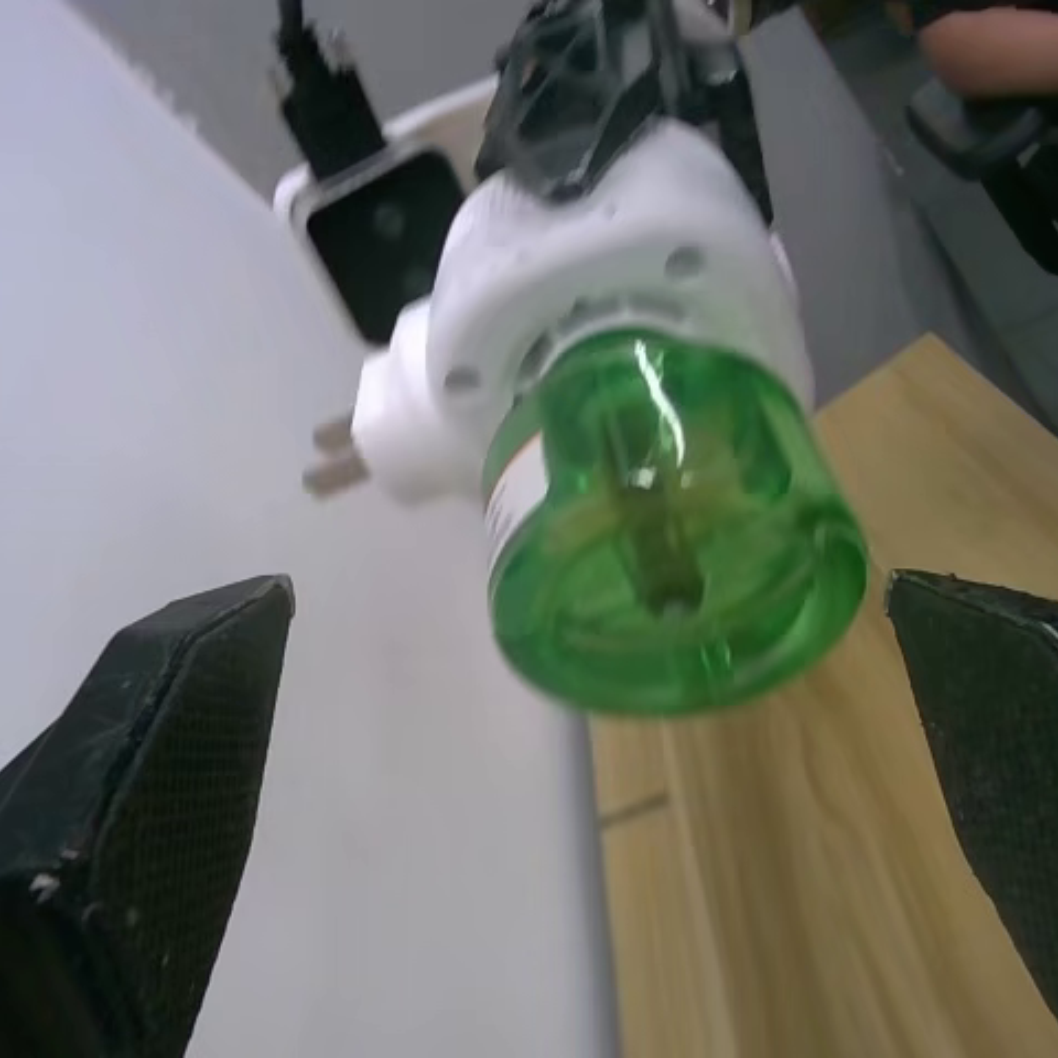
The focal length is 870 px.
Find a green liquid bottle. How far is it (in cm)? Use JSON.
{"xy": [677, 541], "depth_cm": 10.3}
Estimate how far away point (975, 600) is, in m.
0.09
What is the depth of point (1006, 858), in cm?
7.9
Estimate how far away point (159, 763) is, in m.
0.07
